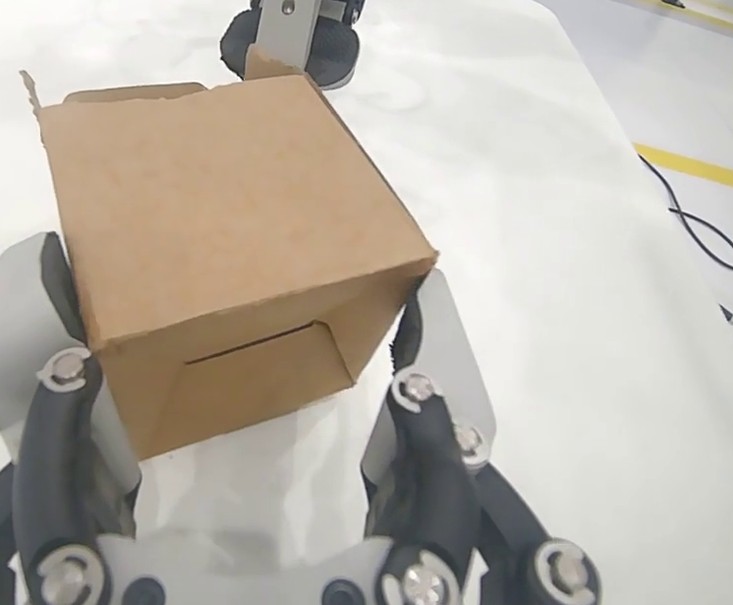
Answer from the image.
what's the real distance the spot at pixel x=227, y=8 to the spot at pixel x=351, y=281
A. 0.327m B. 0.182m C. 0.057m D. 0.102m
A
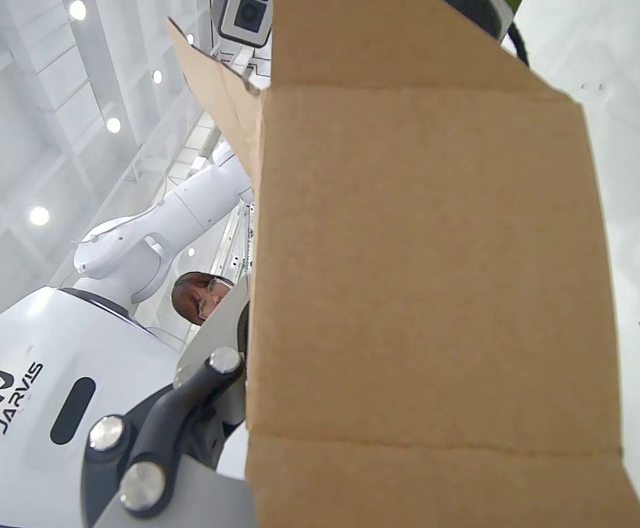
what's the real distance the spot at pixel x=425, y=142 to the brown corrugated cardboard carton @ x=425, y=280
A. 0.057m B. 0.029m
B
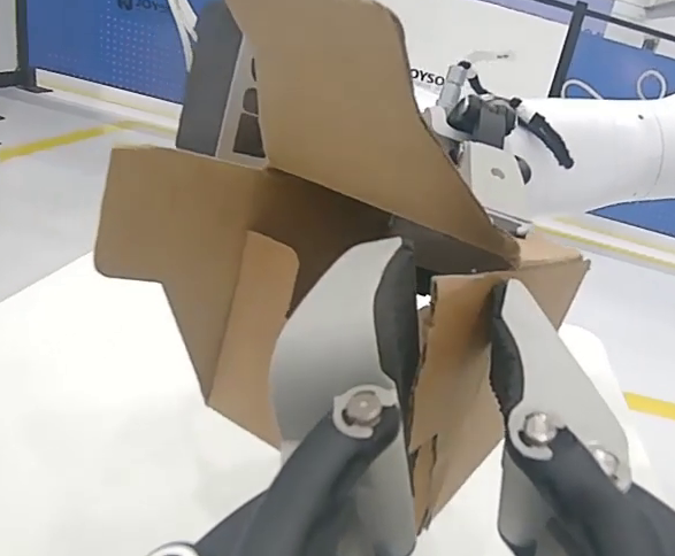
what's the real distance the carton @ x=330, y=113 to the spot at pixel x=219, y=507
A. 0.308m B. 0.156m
A
